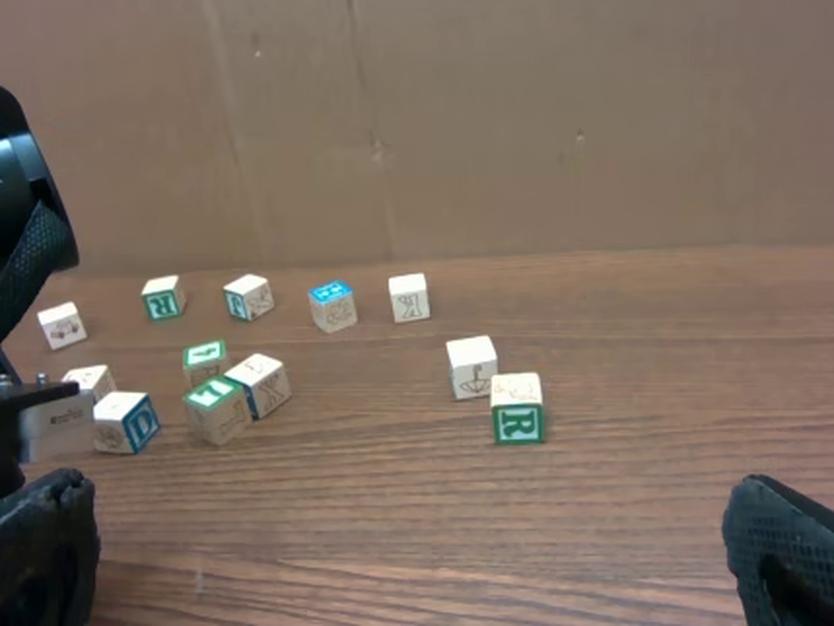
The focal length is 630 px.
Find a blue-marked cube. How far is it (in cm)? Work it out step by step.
Pixel: (127, 422)
Edge pixels: (126, 393), (126, 453)
Apparent size = 453 - 393 = 60 px
Actual size ≈ 3.9 cm
Depth = focal length * actual size / apparent size = 630 * 3.9 / 60 = 41.0 cm
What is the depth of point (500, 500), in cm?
34.1
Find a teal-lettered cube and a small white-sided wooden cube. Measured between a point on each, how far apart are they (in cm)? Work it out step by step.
Teal-lettered cube: at (516, 385), depth ≈ 38.1 cm
Small white-sided wooden cube: at (473, 354), depth ≈ 41.9 cm
Offset in the image plane ≈ 2.7 cm
Depth offset = 41.9 - 38.1 = 3.8 cm
Total distance = sqrt(offset in the image plane^2 + depth offset^2) = sqrt(2.7^2 + 3.8^2) = 4.7 cm
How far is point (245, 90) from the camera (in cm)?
61.6
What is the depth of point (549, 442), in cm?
37.8
